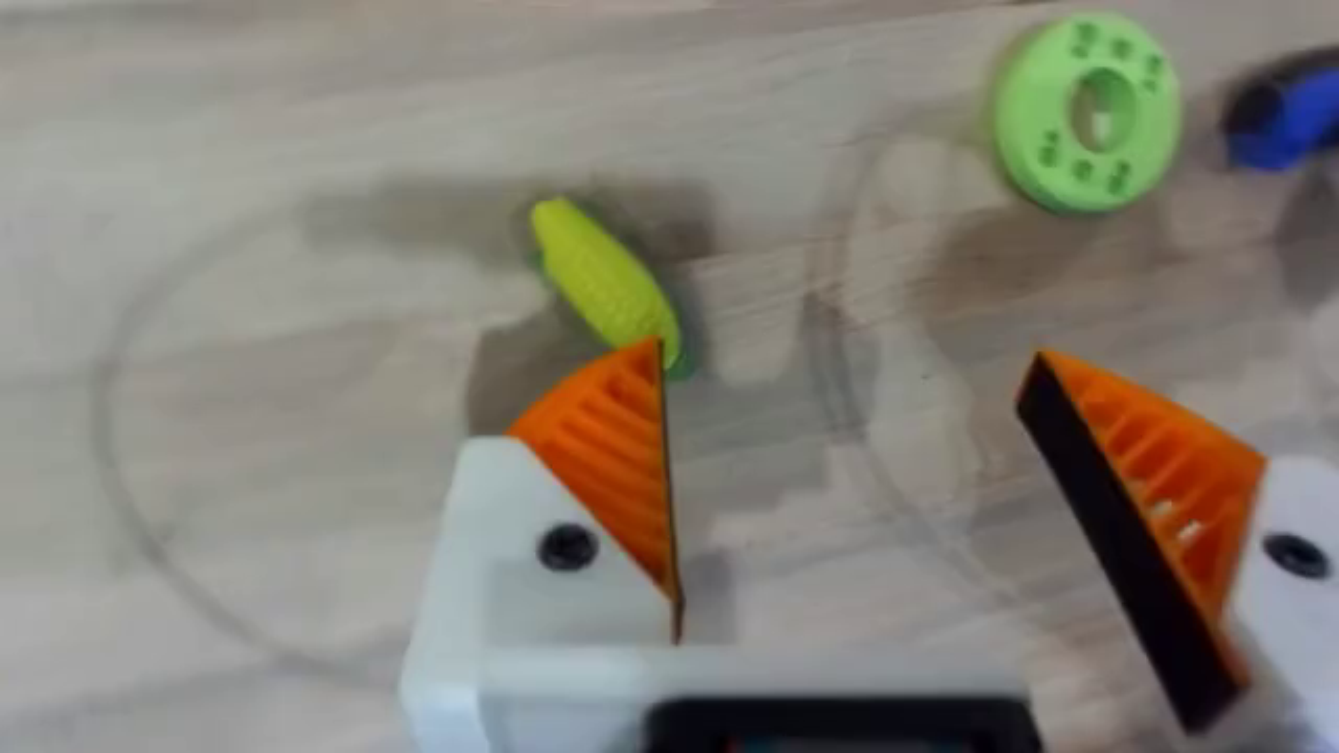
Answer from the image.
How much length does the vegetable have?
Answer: Around 9.0 centimeters.
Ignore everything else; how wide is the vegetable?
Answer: Around 3.4 centimeters.
